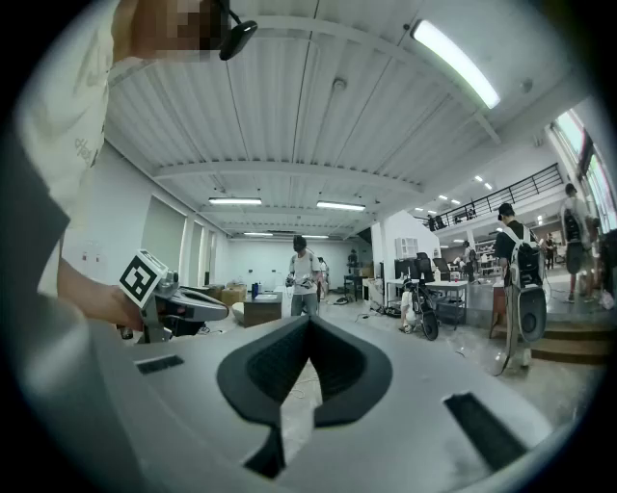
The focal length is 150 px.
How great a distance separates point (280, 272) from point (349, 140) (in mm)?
4585

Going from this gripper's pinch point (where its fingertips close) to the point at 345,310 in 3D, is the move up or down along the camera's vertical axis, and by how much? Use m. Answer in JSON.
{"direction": "down", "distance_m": 1.978}

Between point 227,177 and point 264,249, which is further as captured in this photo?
point 264,249

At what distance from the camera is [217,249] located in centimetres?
478.7

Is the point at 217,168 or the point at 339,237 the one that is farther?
the point at 339,237

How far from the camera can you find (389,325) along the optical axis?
238.4 centimetres

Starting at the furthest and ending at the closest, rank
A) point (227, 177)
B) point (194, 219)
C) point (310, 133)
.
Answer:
point (194, 219) > point (227, 177) > point (310, 133)

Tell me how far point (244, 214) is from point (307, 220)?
2064mm

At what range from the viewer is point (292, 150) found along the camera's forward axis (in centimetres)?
204.7

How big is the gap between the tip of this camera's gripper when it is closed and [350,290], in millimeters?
6066

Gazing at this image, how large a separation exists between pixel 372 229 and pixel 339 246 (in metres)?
1.42

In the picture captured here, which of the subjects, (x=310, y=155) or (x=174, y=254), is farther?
(x=174, y=254)

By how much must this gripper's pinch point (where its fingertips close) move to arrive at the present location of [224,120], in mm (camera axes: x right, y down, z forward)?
(-1072, -1551, 1273)

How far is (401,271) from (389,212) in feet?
5.59

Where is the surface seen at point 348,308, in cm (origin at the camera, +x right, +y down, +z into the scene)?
(114.9, 204.9, 386.9)

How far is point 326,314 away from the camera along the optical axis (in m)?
3.50

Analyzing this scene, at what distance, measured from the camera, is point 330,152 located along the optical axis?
2.09 meters

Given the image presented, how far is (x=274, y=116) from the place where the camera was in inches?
56.31

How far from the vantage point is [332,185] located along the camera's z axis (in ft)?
9.93

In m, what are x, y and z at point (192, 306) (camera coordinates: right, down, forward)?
(-0.171, 0.101, 0.167)

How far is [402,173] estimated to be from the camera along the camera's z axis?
2411 millimetres

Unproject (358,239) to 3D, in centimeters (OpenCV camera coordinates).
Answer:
(198.3, 4.6, 564.3)

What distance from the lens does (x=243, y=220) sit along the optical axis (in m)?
4.82

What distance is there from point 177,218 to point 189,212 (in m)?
0.41

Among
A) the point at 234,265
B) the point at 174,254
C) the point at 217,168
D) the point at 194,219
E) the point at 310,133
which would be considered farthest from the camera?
the point at 234,265

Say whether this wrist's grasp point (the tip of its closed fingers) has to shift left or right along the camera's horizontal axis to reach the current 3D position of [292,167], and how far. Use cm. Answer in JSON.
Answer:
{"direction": "left", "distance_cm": 26.8}

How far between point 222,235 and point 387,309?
5.91 metres
